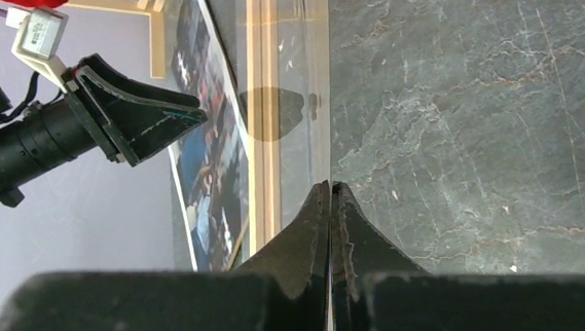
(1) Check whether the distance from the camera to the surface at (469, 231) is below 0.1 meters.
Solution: No.
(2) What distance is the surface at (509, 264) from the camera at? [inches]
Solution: 6.9 inches.
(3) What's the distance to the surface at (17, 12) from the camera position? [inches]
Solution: 16.7 inches.
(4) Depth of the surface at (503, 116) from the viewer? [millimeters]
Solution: 175 millimeters.
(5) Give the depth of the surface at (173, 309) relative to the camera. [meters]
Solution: 0.034 meters.
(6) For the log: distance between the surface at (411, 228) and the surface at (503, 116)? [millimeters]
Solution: 80 millimeters.
